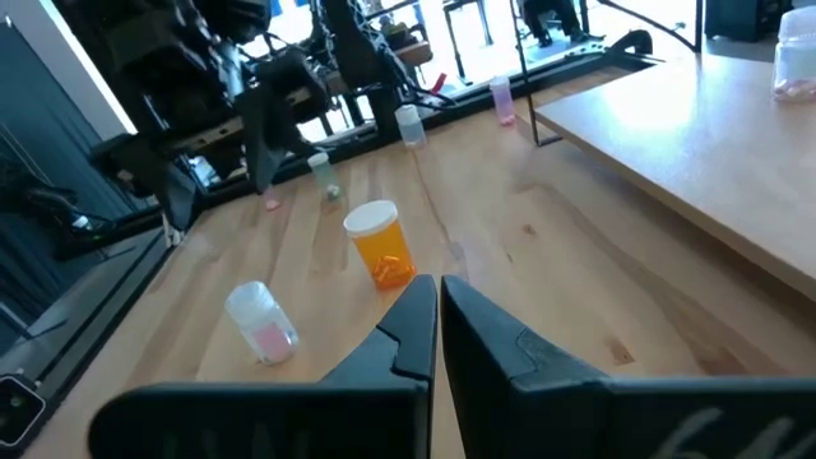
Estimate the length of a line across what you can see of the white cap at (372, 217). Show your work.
Physical span ≈ 4.4 cm
Edge pixels: (346, 228), (395, 208)
Apparent span = √((395 − 346)² + (228 − 208)²) = 53 px
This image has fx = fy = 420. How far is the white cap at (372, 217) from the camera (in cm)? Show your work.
Distance from the camera = focal length × physical span ÷ apparent span = 420 × 4.4 ÷ 53 = 34.9 cm
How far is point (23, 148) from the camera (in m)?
2.819
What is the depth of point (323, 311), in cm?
36.1
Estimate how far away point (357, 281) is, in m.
0.383
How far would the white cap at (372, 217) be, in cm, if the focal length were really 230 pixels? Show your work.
Distance from the camera = focal length × physical span ÷ apparent span = 230 × 4.4 ÷ 53 = 19.1 cm
